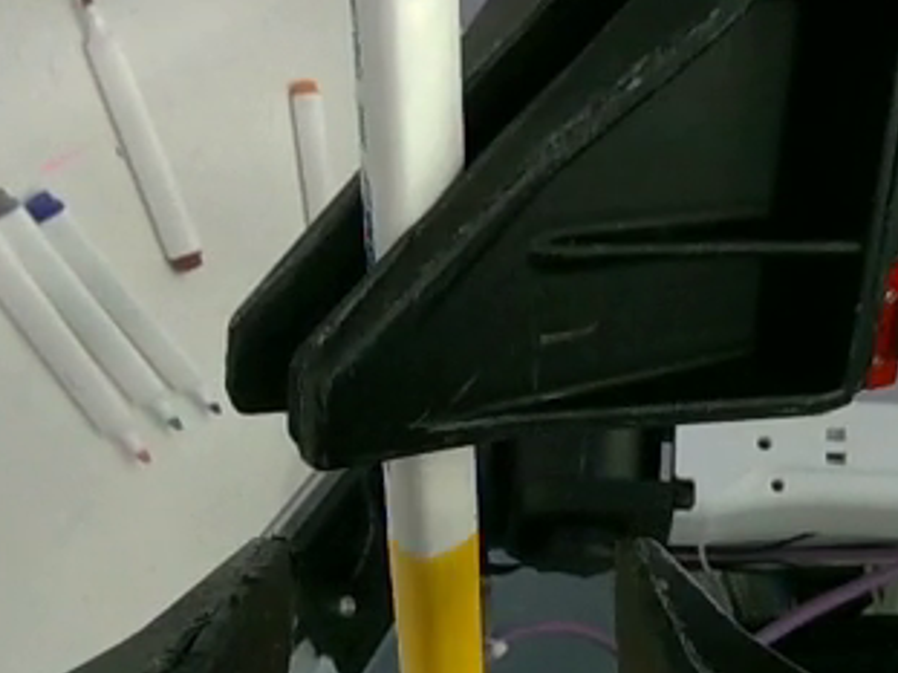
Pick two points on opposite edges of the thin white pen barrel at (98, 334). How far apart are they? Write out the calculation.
True size ≈ 9.4 cm
Edge pixels: (6, 218), (165, 417)
Size in pixels = √((165 − 6)² + (417 − 218)²) = 255 px
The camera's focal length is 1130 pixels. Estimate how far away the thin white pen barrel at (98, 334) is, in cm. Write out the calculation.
Distance = focal length × true size ÷ size in pixels = 1130 × 9.4 ÷ 255 = 41.7 cm
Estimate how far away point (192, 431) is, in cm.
44.6
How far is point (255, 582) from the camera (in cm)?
12.2
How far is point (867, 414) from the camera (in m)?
0.483
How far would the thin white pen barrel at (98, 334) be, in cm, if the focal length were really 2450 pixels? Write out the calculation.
Distance = focal length × true size ÷ size in pixels = 2450 × 9.4 ÷ 255 = 90.3 cm
